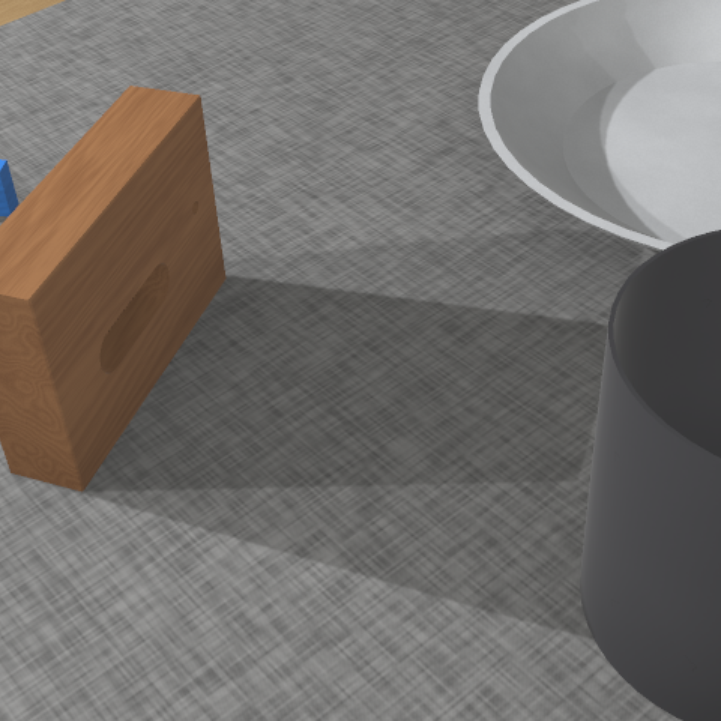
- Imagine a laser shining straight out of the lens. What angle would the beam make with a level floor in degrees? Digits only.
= 42
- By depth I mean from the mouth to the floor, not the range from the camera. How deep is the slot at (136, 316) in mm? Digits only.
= 10
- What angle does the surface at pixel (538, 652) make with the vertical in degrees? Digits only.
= 90
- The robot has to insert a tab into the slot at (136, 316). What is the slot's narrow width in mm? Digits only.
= 14
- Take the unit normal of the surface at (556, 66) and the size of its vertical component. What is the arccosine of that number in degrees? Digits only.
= 36
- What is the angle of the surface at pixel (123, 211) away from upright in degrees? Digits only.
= 0
